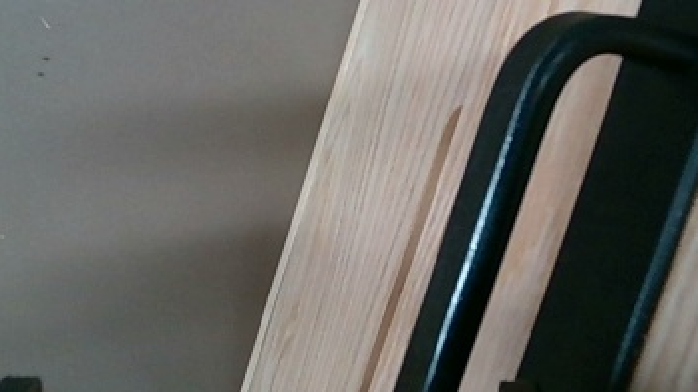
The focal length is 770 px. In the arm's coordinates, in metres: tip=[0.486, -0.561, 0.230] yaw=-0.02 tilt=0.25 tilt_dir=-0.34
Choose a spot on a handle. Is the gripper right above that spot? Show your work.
Handle: pixel (476, 315)
Going straight down, the gripper lands at: (186, 106)
Offset right in the image ~ 0.031 m
Offset up in the image ~ 0.024 m (measured in the arm's xy plane; from this camera angle, the point appears below the landing spot)
Image right, in the arm's axes = (cos(yaw), sin(yaw)) = (cos(-0.02), sin(-0.02)) = (1.000, -0.020)
Image up, in the arm's axes = (-sin(yaw), cos(yaw)) = (0.020, 1.000)
Move = offset right * image right + offset up * image up = 0.031 * (1.000, -0.020) + 0.024 * (0.020, 1.000) = (0.031, 0.023) m
New position = tip + move = (0.486, -0.561) + (0.031, 0.023) = (0.517, -0.538) m
Distance to move = sqrt(0.031**2 + 0.023**2) = 0.039 m
Lined up (within 0.02 m)? 0.039 >= 0.02, so no
